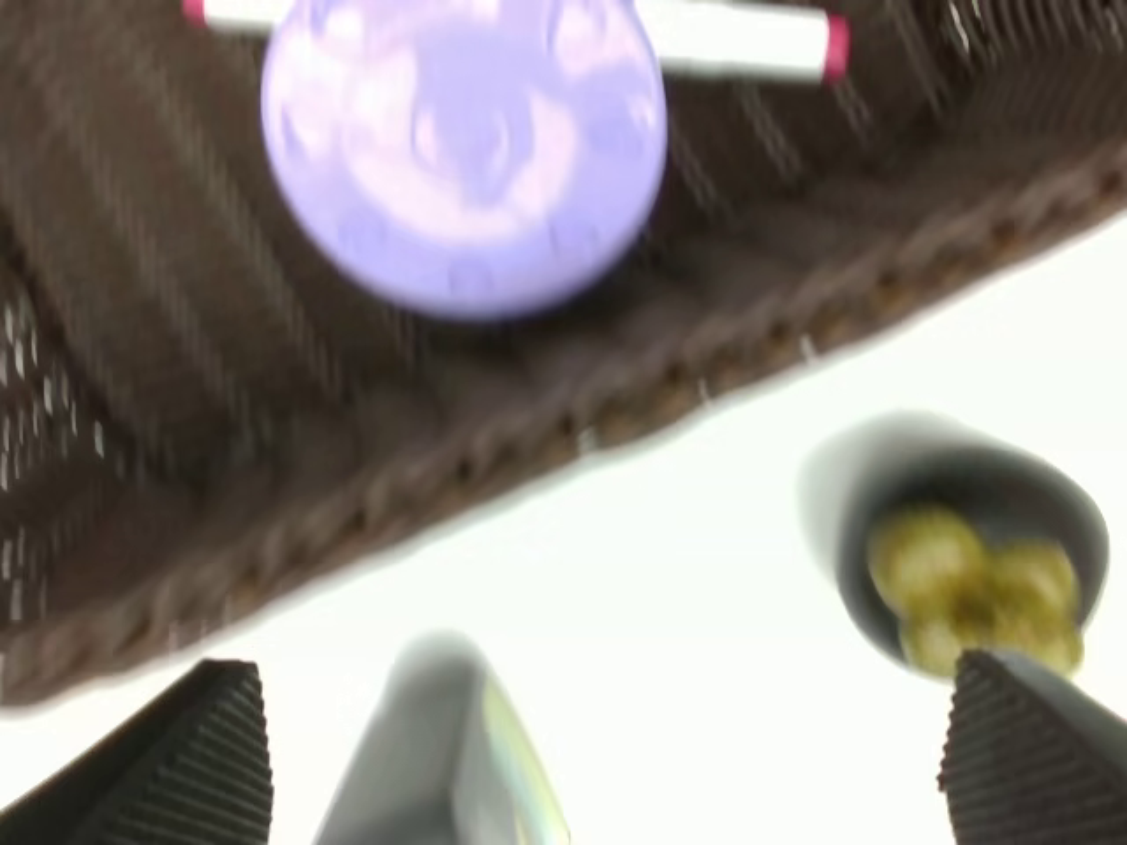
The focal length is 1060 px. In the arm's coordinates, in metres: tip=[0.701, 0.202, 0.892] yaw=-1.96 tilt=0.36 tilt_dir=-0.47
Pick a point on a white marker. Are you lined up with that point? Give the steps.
White marker: at (698, 36)
Where the gripper would land: (567, 522)
Offset right in the picture ≈ 0.031 m
Offset up in the picture ≈ 0.116 m
Picture right, in the arm's axes = (cos(yaw), sin(yaw)) = (cos(-1.96), sin(-1.96)) = (-0.379, -0.925)
Picture up, in the arm's axes = (-sin(yaw), cos(yaw)) = (0.925, -0.379)
Move = offset right * picture right + offset up * picture up = 0.031 * (-0.379, -0.925) + 0.116 * (0.925, -0.379) = (0.096, -0.073) m
New position = tip + move = (0.701, 0.202) + (0.096, -0.073) = (0.797, 0.129) m
Length of the move = sqrt(0.096^2 + (-0.073)^2) = 0.121 m
Lined up (within 0.02 m)? 0.121 >= 0.02, so no
